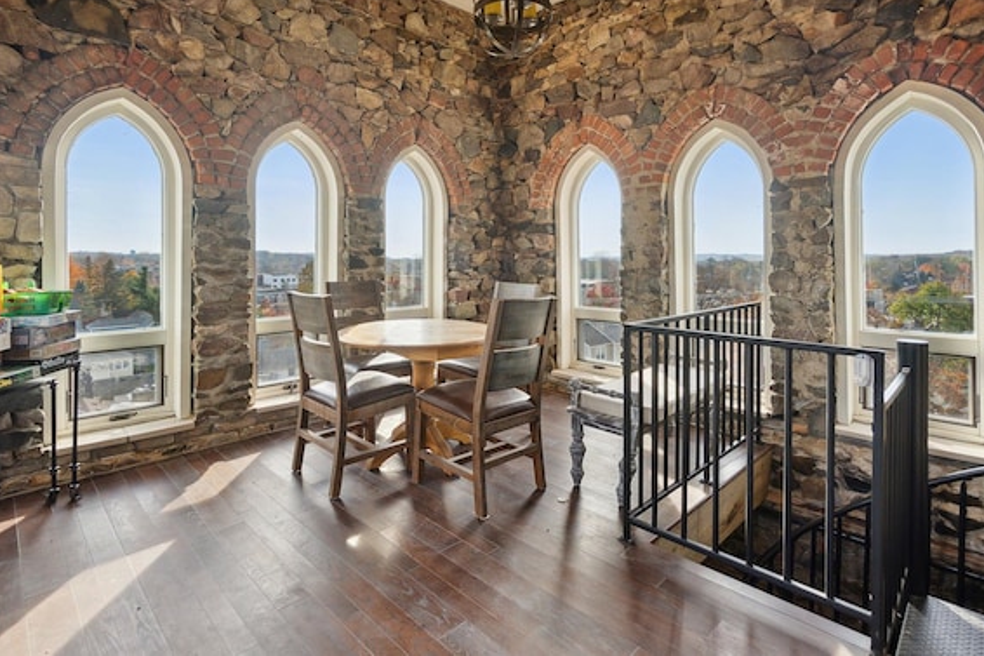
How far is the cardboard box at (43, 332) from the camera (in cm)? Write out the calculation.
Edge pixels: (10, 337), (76, 332)
Actual size ≈ 30.3 cm
Apparent size = √((76 - 10)² + (337 - 332)²) = 66 px
Focal length ≈ 530 px
Depth = focal length · actual size / apparent size = 530 · 30.3 / 66 = 243.3 cm
